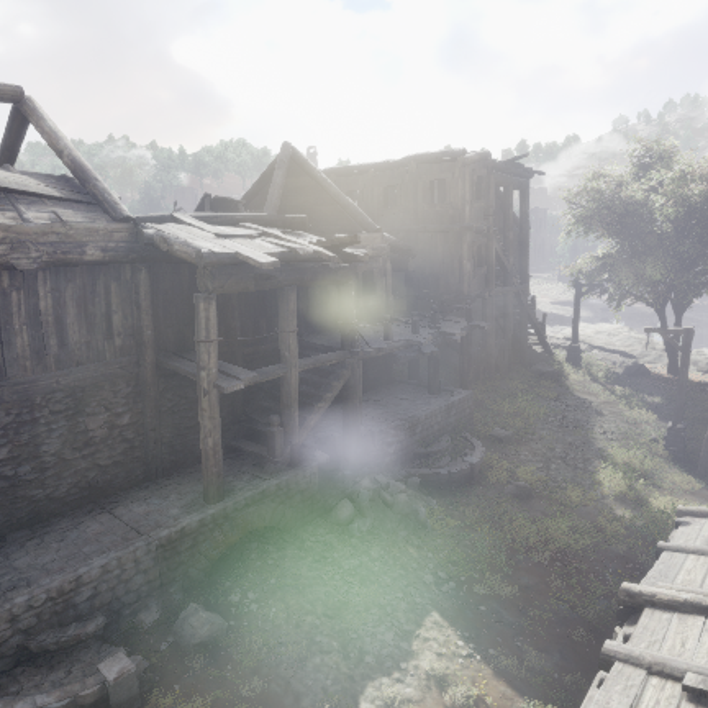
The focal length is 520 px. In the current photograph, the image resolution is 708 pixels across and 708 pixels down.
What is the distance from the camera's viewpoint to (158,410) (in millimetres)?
12290

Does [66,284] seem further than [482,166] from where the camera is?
No

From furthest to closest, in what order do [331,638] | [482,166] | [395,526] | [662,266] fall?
[662,266] > [482,166] > [395,526] > [331,638]

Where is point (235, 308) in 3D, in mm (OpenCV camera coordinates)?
(-3091, -1160, 13615)

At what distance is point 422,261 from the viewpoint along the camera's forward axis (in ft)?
75.2

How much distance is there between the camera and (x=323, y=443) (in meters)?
14.7

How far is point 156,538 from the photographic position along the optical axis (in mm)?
9725

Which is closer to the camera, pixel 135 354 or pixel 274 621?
pixel 274 621

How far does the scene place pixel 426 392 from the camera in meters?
18.8

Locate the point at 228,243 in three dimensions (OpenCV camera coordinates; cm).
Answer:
(-265, -232, 1109)

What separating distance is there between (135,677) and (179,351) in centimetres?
689

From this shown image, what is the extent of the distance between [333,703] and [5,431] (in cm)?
769

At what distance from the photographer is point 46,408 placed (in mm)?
10378

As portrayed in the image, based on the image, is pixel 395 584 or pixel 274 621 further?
pixel 395 584

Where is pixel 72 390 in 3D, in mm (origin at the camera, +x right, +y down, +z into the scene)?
(-5815, 768, 10780)

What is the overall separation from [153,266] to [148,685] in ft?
27.0

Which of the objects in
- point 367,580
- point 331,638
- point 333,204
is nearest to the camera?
point 331,638

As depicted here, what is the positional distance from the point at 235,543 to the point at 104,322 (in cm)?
566

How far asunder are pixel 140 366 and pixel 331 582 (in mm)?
6425

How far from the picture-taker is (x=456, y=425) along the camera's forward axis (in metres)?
17.7

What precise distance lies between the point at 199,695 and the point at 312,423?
6.45m

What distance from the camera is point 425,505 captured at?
14.0 metres

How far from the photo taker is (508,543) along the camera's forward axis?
13.2m
